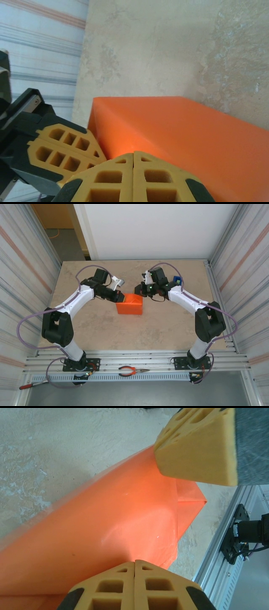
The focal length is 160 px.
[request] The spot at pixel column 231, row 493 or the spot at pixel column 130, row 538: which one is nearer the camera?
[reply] spot at pixel column 130, row 538
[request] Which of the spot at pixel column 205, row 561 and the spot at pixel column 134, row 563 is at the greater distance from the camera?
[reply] spot at pixel column 205, row 561
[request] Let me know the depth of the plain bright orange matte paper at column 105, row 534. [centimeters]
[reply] 8.1
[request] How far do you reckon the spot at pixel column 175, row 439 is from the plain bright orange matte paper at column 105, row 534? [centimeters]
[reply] 5.8
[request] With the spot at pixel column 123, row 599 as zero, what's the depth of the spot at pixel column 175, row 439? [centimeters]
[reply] 2.3
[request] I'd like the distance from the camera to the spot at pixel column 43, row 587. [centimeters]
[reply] 6.9
